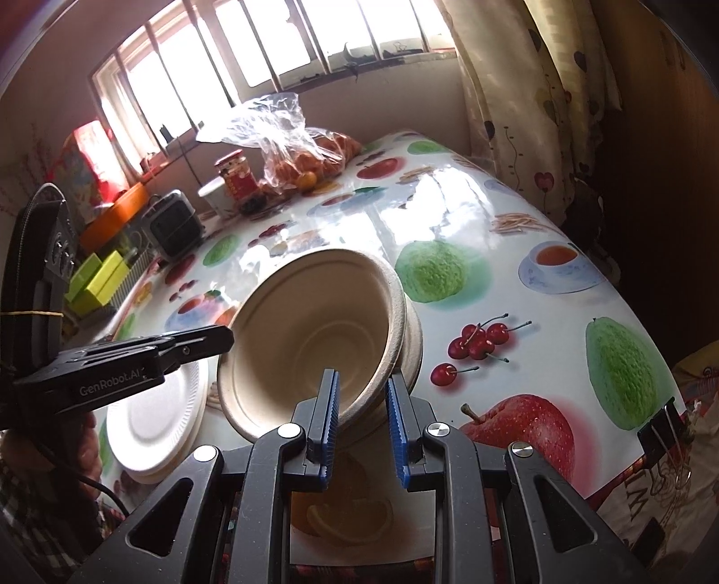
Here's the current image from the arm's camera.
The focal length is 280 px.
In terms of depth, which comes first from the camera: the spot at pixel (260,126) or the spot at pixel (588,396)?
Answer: The spot at pixel (588,396), it seems.
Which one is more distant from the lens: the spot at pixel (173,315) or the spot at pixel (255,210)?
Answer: the spot at pixel (255,210)
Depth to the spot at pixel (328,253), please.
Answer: The camera is 18.2 cm from the spot at pixel (328,253).
